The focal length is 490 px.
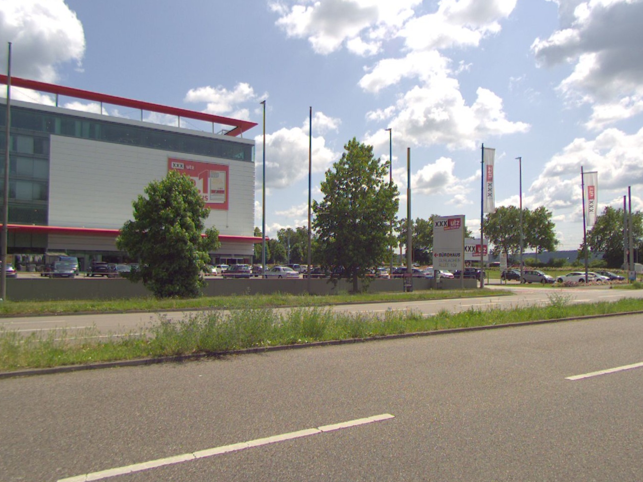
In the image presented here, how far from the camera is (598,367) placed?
22.9 feet

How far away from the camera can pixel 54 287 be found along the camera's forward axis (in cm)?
2831

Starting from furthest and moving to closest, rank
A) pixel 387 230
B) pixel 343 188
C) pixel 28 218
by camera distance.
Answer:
pixel 28 218 → pixel 387 230 → pixel 343 188

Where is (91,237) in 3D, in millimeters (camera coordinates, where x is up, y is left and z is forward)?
(596, 36814, 77907)

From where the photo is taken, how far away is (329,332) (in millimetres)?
8925

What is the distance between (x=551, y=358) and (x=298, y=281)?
31.0 meters

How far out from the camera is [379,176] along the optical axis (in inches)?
1335

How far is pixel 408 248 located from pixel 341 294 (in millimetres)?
10294

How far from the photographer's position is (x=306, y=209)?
30845mm

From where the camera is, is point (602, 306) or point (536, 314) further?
point (602, 306)

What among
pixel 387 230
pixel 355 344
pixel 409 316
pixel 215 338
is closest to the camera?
pixel 215 338

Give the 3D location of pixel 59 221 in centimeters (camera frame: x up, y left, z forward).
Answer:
(287, 4072, 7527)

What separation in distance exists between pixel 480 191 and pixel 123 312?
31185mm

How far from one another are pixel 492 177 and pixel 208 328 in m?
37.6

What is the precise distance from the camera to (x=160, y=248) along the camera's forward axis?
25.4 meters

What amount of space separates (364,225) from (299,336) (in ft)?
78.9

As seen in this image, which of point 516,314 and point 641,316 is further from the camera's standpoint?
point 641,316

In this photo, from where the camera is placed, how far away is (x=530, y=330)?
1041cm

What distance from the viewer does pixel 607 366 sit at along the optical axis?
23.2ft

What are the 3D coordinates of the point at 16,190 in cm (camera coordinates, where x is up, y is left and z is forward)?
(731, 4569, 7258)

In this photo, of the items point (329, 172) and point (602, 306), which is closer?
point (602, 306)

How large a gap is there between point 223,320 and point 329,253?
24.8 m

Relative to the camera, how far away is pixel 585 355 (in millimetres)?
7835
